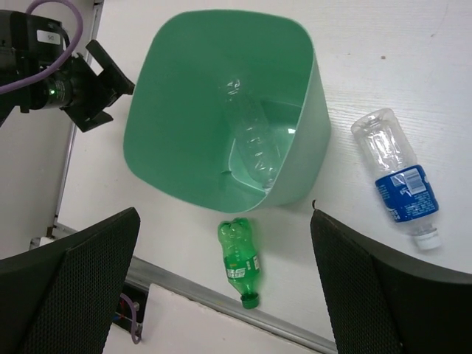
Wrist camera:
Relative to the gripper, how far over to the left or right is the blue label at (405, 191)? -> 24.0 cm to the right
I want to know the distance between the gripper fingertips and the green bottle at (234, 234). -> 35.9 cm
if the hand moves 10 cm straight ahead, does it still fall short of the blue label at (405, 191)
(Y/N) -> Y
